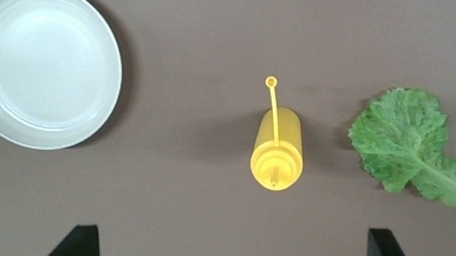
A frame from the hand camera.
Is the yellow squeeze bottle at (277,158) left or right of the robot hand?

Right.

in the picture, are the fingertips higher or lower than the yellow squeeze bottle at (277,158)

Lower.

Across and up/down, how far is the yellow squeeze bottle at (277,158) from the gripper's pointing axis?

0.021 meters to the right; 0.043 meters down.

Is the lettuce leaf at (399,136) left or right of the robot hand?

Right.

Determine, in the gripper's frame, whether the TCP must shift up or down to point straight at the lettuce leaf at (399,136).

Down.

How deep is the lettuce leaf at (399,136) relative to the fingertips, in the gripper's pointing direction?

0.357 meters.

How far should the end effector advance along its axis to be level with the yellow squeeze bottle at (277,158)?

0.236 meters.

